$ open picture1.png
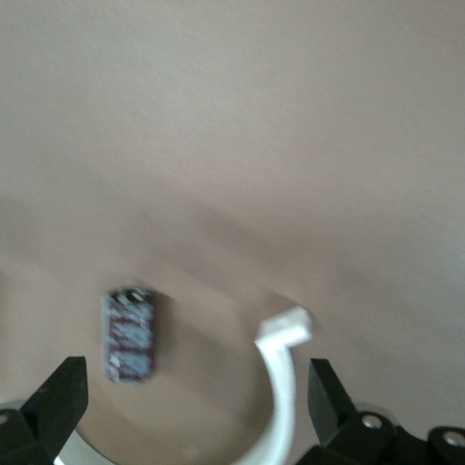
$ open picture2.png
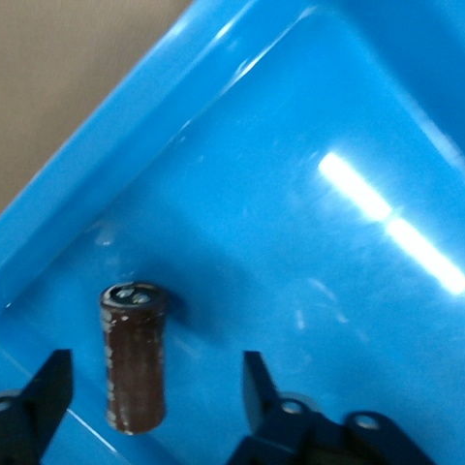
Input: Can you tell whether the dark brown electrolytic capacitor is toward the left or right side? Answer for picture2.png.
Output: left
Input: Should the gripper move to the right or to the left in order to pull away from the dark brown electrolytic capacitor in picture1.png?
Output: right
